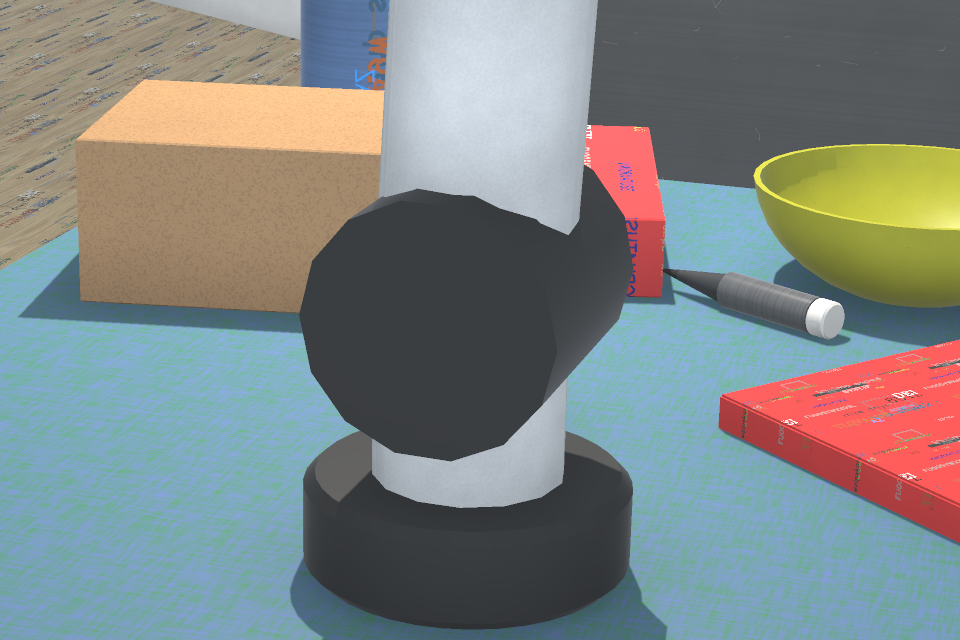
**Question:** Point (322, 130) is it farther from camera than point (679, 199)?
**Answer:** no

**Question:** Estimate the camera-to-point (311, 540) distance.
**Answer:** 783 mm

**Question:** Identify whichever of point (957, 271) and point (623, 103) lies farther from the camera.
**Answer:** point (623, 103)

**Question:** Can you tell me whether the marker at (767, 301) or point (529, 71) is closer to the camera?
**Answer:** point (529, 71)

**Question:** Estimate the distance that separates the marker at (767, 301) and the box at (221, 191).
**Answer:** 256 mm

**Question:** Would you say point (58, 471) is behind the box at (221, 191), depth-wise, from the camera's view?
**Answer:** no

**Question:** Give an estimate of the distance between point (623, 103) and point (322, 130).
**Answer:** 475 mm

